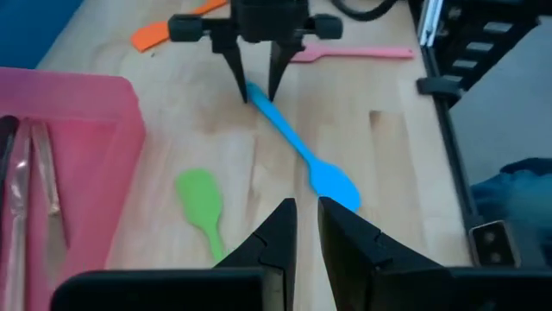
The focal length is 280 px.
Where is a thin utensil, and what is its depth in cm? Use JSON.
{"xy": [200, 195], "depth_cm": 29.0}
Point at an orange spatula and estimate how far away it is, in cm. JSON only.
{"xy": [150, 35], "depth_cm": 39.4}
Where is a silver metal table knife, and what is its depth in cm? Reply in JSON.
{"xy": [56, 243], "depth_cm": 25.9}
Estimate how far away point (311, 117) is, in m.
0.351
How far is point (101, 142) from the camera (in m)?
0.311
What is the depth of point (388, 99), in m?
0.374
